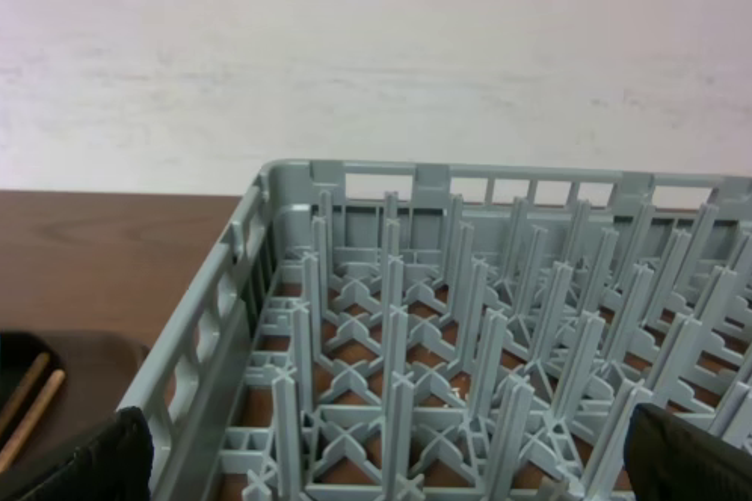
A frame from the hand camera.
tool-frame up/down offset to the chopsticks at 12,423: 13.8 cm down
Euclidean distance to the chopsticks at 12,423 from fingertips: 30.7 cm
